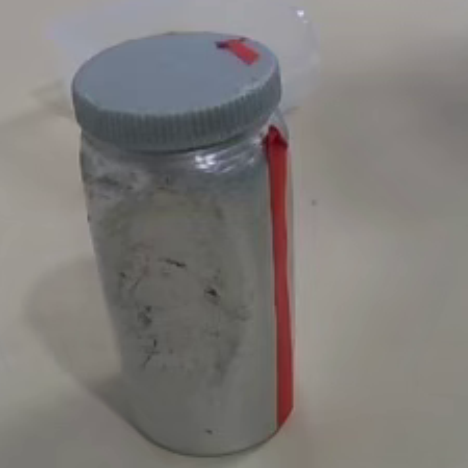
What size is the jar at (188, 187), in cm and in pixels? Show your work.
Physical span: about 10.3 cm
Edge pixels: (170, 33), (220, 452)
Apparent span = sqrt((220 - 170)^2 + (452 - 33)^2) = 422 px
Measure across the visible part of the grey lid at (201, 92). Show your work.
Physical span: about 4.3 cm
Edge pixels: (73, 92), (279, 92)
Apparent span = 279 - 73 = 206 px
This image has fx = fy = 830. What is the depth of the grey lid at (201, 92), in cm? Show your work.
Distance = focal length * physical span / apparent span = 830 * 4.3 / 206 = 17.3 cm
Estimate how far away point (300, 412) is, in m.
0.217
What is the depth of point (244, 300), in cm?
18.7
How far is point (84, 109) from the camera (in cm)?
17.1
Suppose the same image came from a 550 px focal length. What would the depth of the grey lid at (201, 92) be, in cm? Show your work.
Distance = focal length * physical span / apparent span = 550 * 4.3 / 206 = 11.5 cm
